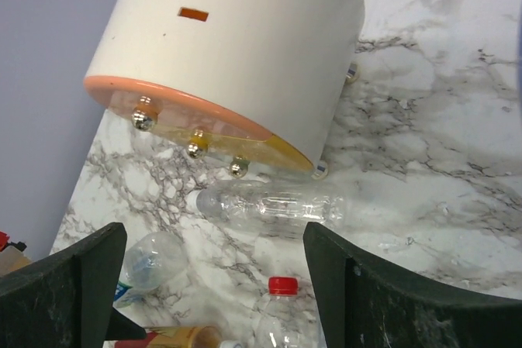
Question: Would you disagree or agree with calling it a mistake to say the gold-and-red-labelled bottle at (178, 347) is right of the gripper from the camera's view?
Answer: agree

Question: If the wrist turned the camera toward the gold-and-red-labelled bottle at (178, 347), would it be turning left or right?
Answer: left

